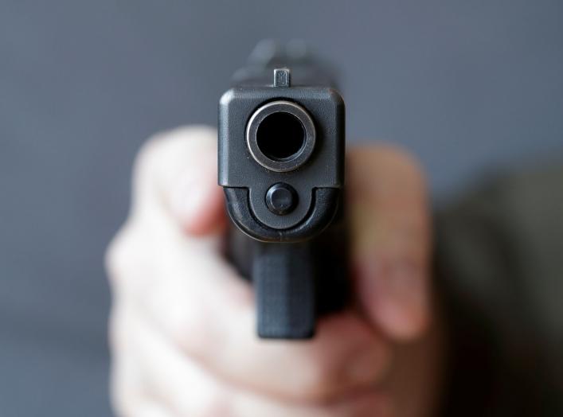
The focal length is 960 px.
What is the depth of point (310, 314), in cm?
34.7
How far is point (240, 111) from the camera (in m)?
0.27
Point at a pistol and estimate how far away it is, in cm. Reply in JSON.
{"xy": [285, 188], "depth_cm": 27.4}
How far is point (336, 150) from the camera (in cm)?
27.2
